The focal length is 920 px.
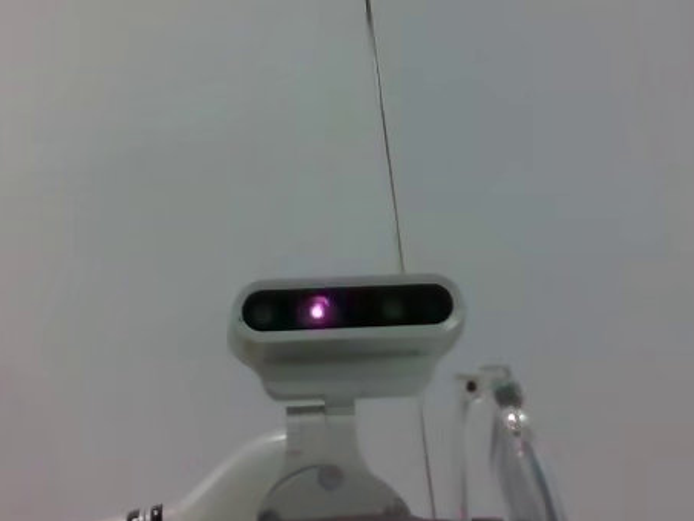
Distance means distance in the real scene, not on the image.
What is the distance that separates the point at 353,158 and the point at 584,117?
0.216m

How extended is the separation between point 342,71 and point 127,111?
204 mm

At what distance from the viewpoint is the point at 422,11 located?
870 mm

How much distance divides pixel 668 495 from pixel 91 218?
1.855ft

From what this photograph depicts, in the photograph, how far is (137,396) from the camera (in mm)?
830

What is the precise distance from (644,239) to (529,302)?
4.65 inches

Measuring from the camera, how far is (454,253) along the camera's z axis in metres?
0.842

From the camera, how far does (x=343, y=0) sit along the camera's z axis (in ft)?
2.860

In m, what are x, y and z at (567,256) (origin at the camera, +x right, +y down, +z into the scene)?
(0.199, -0.004, 0.840)

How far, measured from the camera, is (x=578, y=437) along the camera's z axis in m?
0.817

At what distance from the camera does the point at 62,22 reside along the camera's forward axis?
876mm

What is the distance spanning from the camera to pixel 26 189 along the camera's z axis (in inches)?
33.82

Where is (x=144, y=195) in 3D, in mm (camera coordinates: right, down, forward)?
(-187, -60, 855)

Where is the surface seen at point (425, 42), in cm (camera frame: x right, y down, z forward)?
(7.3, -20.5, 86.7)

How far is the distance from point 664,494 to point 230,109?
1.683ft

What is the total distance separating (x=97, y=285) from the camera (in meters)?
0.845

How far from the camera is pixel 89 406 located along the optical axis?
32.65 inches

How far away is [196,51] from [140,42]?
55 mm
